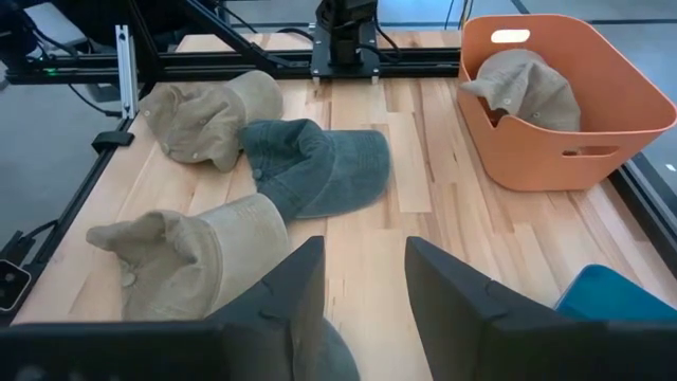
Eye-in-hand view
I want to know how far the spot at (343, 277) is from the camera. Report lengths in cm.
Maybe 38.6 cm.
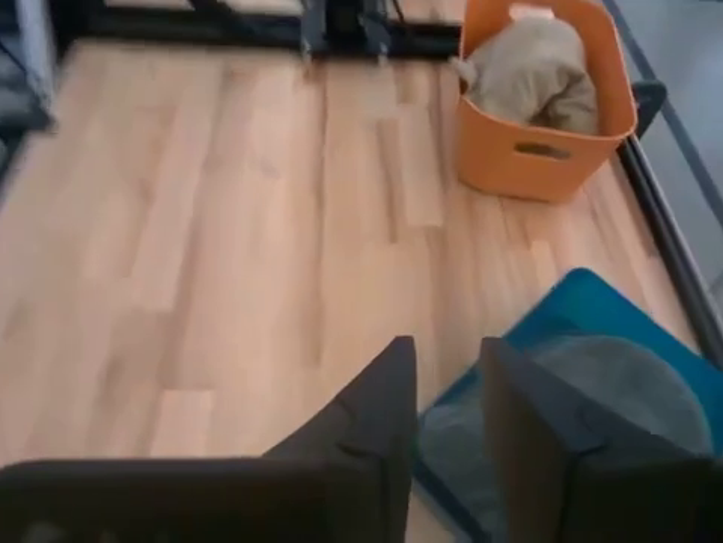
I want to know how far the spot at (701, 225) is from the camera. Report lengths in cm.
Maybe 162.0 cm.
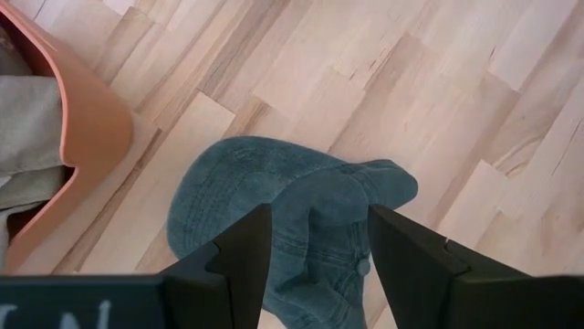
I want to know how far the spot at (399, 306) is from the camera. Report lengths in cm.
Maybe 8.4 cm.
